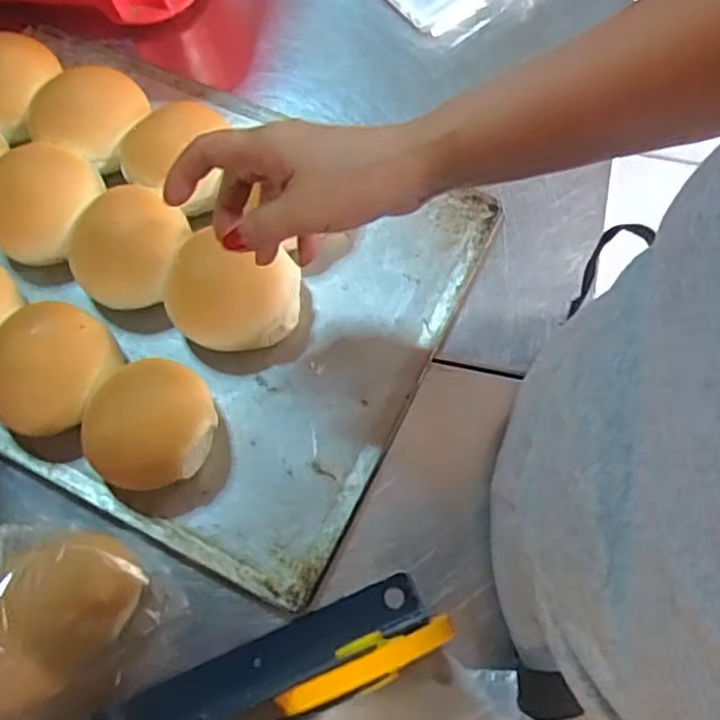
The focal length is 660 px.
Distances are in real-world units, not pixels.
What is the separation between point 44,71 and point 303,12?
0.222 metres

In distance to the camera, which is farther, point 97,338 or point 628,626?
point 97,338

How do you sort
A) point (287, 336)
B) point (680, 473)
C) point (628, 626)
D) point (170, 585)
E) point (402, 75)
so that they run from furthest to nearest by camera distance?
point (402, 75) → point (287, 336) → point (170, 585) → point (628, 626) → point (680, 473)

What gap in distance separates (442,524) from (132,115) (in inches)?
15.17

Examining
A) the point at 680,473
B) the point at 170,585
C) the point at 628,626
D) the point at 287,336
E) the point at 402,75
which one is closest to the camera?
the point at 680,473

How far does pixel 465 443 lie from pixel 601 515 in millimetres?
230

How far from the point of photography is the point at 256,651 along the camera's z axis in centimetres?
41.8

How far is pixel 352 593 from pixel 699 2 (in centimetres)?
36.7

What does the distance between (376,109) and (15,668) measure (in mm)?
465

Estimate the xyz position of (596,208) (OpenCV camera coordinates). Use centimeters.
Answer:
(17.7, -11.4, 49.7)

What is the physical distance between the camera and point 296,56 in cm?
56.2

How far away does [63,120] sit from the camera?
1.639 feet

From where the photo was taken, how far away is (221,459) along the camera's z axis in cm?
45.5

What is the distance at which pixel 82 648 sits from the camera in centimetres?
39.4

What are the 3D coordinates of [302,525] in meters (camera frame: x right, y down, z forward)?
(-0.038, 0.108, 0.433)

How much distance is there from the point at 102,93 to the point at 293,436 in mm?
302

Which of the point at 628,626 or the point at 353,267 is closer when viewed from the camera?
the point at 628,626

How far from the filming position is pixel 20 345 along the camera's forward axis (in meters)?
0.432

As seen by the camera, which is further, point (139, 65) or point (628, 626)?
point (139, 65)

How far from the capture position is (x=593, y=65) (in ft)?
0.990

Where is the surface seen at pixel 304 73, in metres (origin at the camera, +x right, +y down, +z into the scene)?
(-0.047, -0.241, 0.555)

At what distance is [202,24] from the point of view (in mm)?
600

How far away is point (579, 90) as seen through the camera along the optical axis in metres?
0.307
